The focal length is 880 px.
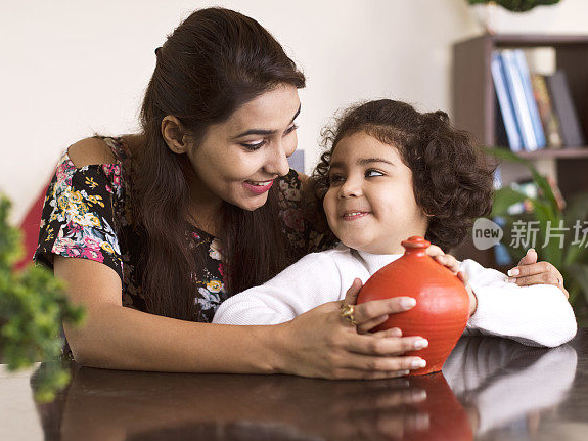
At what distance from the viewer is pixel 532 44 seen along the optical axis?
12.0 feet

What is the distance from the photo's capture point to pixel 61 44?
336 cm

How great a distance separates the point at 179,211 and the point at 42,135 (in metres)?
1.88

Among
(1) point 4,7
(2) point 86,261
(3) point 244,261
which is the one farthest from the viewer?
(1) point 4,7

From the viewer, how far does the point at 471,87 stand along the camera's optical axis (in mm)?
3613

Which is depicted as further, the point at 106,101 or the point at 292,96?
the point at 106,101

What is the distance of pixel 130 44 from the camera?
3428mm

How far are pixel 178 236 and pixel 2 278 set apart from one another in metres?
1.03

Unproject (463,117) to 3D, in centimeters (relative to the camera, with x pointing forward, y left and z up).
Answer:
(369, -71, 43)

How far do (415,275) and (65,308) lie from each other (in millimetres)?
588

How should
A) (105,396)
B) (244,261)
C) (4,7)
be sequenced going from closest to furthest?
1. (105,396)
2. (244,261)
3. (4,7)

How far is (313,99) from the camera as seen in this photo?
3.64m

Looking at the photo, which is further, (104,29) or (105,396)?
(104,29)

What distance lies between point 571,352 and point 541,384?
0.26m

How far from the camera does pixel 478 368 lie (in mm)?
1205

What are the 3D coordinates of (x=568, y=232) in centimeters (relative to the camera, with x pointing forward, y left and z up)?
(319, -100, -4)

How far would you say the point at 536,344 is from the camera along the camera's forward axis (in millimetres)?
1376

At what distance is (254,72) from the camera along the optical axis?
5.05 ft

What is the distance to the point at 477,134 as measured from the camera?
3.54 metres

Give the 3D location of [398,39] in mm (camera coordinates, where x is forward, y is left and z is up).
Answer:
(3744, -445, 771)

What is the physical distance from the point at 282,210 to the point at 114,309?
0.62 meters

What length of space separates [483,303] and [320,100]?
239 centimetres

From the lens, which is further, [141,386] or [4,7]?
[4,7]
